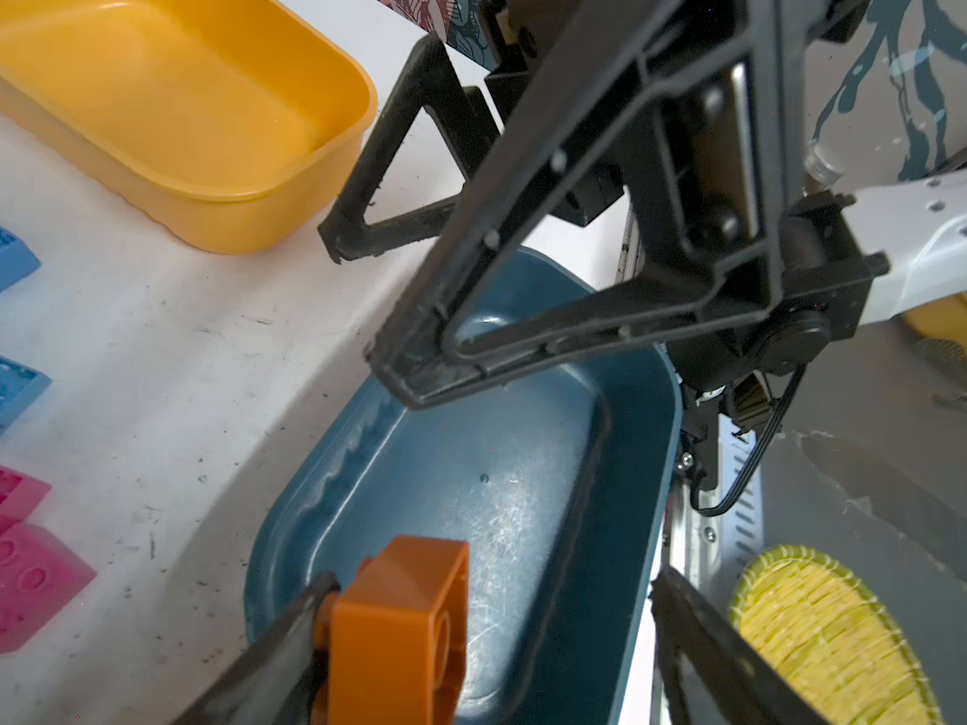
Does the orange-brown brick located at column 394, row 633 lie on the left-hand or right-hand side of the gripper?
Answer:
left
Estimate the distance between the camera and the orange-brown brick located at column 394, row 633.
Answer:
0.070 m
